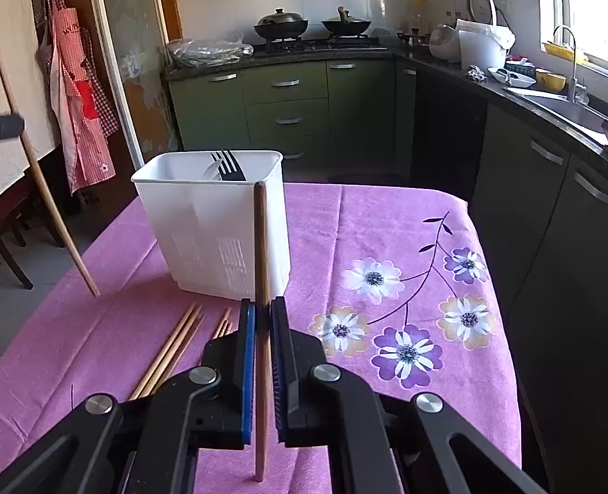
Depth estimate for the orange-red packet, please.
Not found
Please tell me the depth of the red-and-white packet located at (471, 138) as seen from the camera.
Not in this picture
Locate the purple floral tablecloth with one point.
(394, 226)
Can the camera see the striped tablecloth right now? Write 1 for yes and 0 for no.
0
